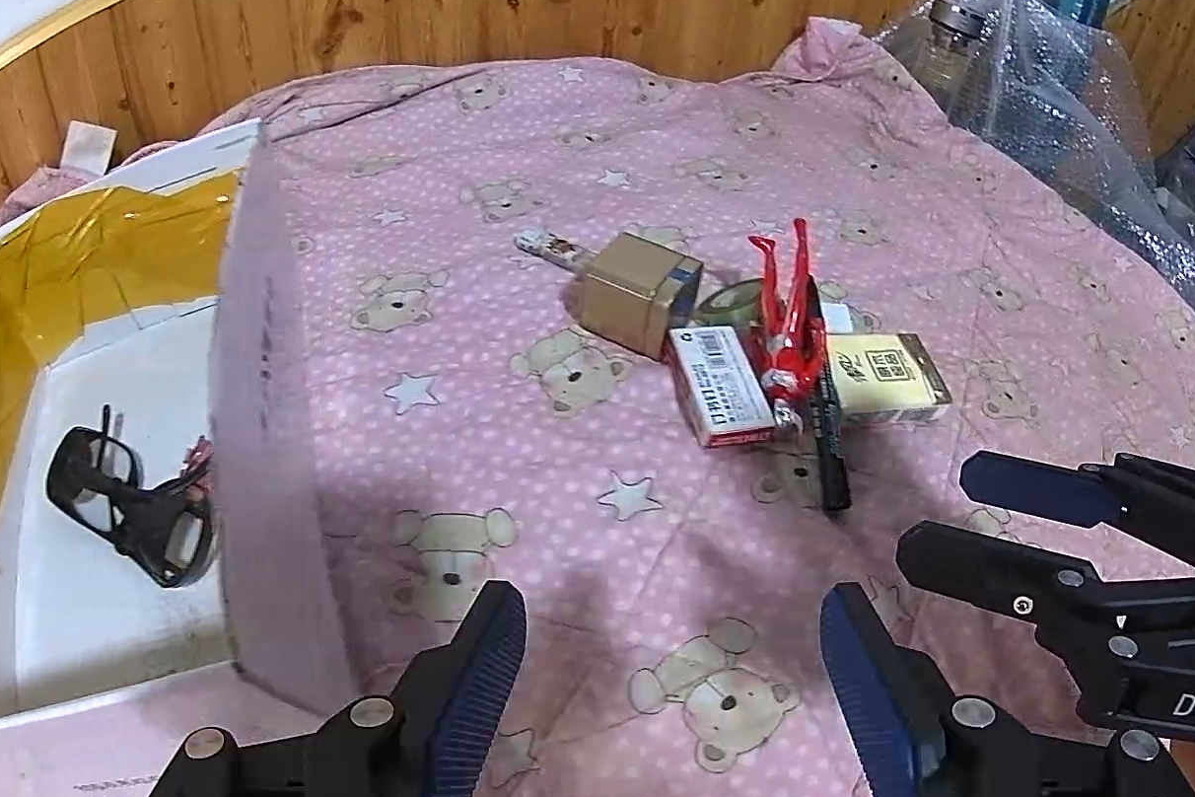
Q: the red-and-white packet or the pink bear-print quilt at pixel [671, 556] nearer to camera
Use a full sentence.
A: Between the red-and-white packet and the pink bear-print quilt, the one more in the foreground is the pink bear-print quilt.
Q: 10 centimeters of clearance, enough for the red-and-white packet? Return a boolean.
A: True
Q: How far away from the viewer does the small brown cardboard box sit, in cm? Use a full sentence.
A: From the viewpoint of this photo, the small brown cardboard box is 31.2 centimeters away.
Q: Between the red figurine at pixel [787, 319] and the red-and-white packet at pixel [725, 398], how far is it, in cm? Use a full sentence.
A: The red-and-white packet and the red figurine are 5.5 centimeters apart.
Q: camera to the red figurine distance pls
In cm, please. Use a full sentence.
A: In this image, the depth of the red figurine is roughly 31.4 centimeters.
